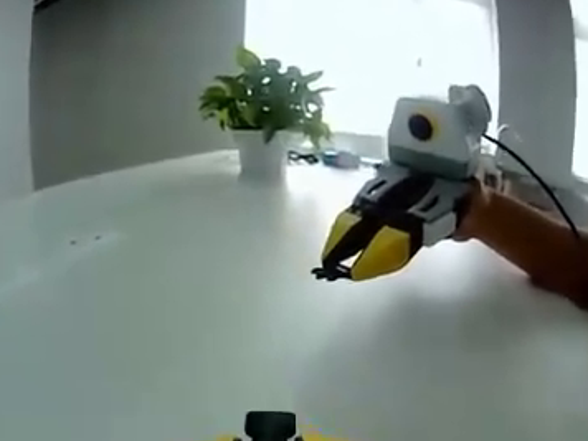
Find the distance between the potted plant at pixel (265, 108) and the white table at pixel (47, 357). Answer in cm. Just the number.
78.0
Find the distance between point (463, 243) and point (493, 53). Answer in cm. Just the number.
214.1
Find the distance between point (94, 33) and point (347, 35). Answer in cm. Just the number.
201.3
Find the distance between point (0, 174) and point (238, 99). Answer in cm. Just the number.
203.6
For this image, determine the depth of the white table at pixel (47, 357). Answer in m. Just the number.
0.179
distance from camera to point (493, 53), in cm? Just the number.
188.0
